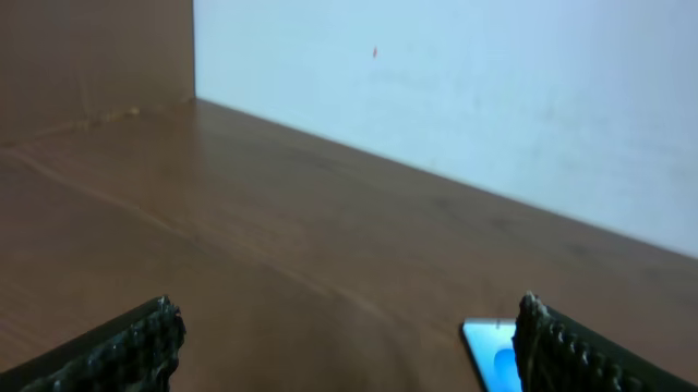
1. Tell me the sideways distance I'd have to cover to line up with the phone. Measure in centimetres. Answer in JSON. Positive means right.
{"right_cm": 12.3}
2. Give me the depth of the phone. Measure in centimetres. Answer in JSON.
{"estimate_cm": 31.8}
3. In the wrist image, what vertical offset does the phone have from the end effector's pointing axis? Measure in centimetres. Answer in JSON. Use signs: + is up.
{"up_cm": -18.0}
